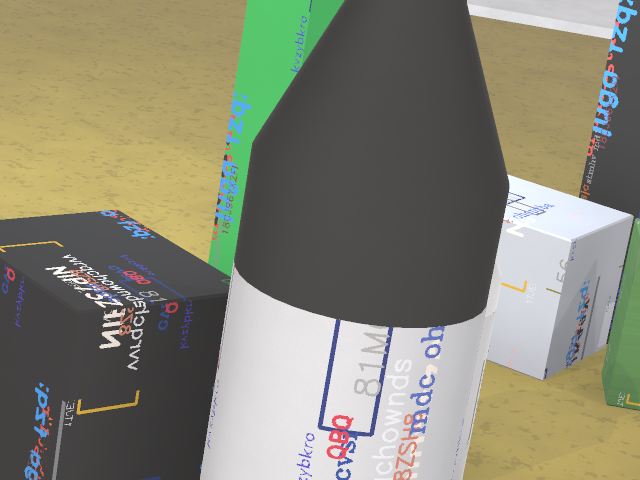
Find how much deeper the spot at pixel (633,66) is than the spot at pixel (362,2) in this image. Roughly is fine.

43 centimetres.

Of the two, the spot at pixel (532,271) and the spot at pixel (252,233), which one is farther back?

Farther: the spot at pixel (532,271)

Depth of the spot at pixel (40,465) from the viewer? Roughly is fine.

Close to 63 centimetres.

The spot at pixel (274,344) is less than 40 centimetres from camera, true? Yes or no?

no

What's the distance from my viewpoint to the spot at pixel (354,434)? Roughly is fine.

Its depth is about 58 centimetres.

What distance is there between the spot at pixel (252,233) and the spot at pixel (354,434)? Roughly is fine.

Straight line: 6 centimetres.

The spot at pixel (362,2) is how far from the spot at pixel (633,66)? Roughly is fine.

45 centimetres

